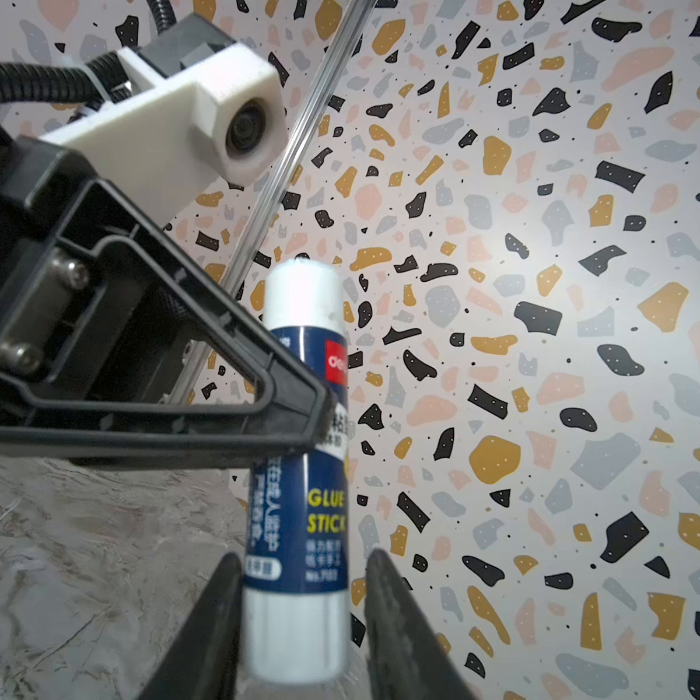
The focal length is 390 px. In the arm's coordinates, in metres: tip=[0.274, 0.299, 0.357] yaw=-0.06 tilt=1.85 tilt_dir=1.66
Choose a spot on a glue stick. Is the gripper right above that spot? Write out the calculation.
Glue stick: at (300, 521)
Going straight down, the gripper lands at: (300, 571)
Error right in the image ~ -0.007 m
Error up in the image ~ -0.005 m (measured in the arm's xy plane; from this camera angle, the point appears above the landing spot)
Image right, in the arm's axes = (cos(yaw), sin(yaw)) = (cos(-0.06), sin(-0.06)) = (0.998, -0.060)
Image up, in the arm's axes = (-sin(yaw), cos(yaw)) = (0.060, 0.998)
Move = error right * image right + error up * image up = -0.007 * (0.998, -0.060) + (-0.005) * (0.060, 0.998) = (-0.007, -0.005) m
Goal = tip + move = (0.274, 0.299) + (-0.007, -0.005) = (0.267, 0.294) m
Length of the move = sqrt((-0.007)**2 + (-0.005)**2) = 0.009 m
Lined up (within 0.02 m)? 0.009 < 0.02, so yes
